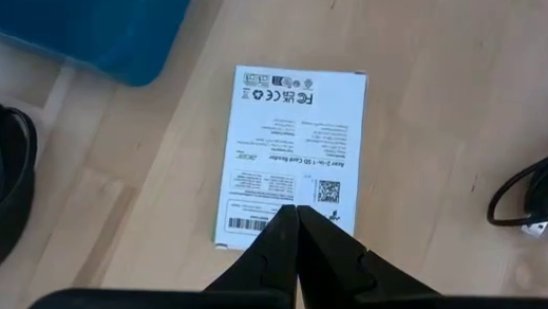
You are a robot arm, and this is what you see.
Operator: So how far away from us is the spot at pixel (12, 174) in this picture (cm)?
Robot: approx. 21.0 centimetres
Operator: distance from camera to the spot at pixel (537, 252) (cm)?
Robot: approx. 21.7 centimetres
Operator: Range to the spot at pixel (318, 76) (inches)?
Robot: approx. 8.7 inches
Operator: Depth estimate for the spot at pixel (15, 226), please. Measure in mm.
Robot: approx. 216 millimetres
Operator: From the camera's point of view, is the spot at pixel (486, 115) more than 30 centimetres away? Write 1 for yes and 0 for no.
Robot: 0
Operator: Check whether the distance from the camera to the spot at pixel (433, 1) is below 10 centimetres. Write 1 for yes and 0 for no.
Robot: 0
